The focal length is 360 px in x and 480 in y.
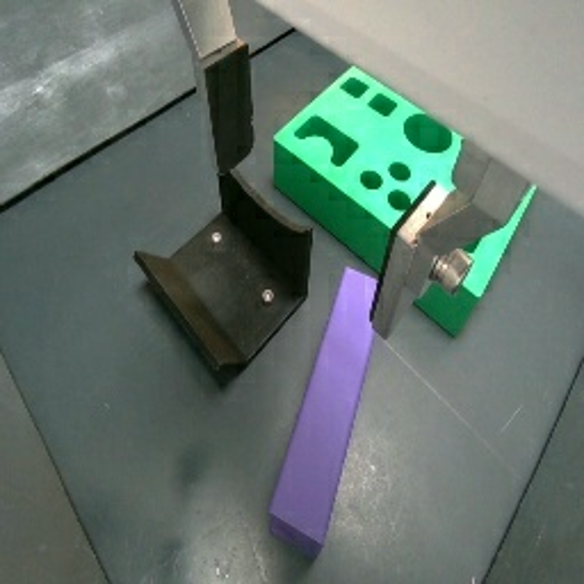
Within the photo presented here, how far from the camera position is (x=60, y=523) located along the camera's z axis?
0.238 meters

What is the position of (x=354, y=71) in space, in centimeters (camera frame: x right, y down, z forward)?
(8.4, -20.1, 43.0)

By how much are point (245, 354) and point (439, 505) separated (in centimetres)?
17.4

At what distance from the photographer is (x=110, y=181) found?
0.410 m

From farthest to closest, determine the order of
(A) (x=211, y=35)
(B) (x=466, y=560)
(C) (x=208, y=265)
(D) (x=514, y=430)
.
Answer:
(C) (x=208, y=265) > (D) (x=514, y=430) > (B) (x=466, y=560) > (A) (x=211, y=35)

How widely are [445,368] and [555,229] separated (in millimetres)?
203

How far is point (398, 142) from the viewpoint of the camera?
372 millimetres

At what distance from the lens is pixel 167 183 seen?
40.9 cm

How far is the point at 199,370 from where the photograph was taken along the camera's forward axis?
1.008 ft

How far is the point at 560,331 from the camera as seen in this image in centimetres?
33.1

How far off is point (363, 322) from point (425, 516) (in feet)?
0.381

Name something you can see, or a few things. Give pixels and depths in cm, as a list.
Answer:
- fixture [226,279]: 34.2 cm

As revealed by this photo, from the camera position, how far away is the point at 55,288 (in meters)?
0.342

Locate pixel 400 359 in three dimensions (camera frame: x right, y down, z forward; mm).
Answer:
(102, 45, 316)

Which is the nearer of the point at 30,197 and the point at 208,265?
the point at 208,265

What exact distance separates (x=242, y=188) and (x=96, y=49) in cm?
26.0

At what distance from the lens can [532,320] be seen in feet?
1.103
